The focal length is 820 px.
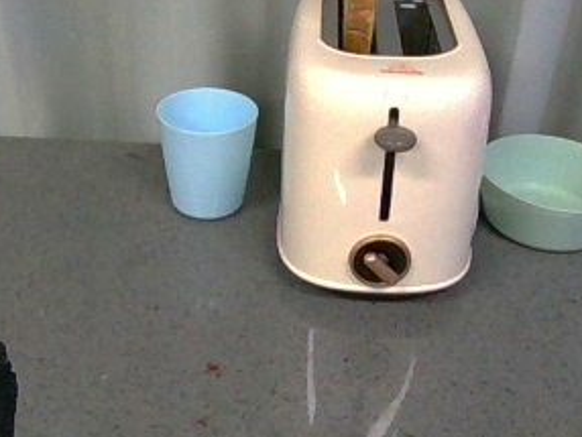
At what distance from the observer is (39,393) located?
1.579 ft

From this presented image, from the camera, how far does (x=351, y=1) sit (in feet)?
1.76

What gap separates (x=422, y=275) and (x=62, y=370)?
0.24m

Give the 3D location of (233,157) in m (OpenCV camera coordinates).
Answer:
(-0.045, -0.047, 0.622)

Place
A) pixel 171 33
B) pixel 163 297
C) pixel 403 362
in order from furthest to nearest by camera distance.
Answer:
pixel 171 33 > pixel 163 297 > pixel 403 362

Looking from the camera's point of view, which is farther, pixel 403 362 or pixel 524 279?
pixel 524 279

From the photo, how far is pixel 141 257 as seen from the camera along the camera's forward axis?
60.5cm

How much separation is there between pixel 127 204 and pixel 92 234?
52 millimetres

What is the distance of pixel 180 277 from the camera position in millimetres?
587

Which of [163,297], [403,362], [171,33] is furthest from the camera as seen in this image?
[171,33]

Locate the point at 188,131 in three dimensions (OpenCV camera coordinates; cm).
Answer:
(-8.4, -7.2, 66.2)

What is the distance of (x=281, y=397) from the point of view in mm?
487

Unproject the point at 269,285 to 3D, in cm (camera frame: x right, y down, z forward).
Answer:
(-1.6, 4.8, 58.2)

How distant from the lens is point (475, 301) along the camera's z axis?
57.7cm

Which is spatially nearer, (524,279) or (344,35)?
(344,35)

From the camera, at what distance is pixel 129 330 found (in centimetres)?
53.4

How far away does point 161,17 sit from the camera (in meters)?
0.68

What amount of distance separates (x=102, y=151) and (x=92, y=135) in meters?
0.04

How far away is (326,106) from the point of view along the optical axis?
49.0 cm

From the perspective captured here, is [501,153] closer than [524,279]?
No

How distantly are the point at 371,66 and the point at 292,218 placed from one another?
4.75 inches

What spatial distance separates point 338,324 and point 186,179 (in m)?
0.17

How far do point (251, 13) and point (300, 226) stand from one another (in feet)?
0.84
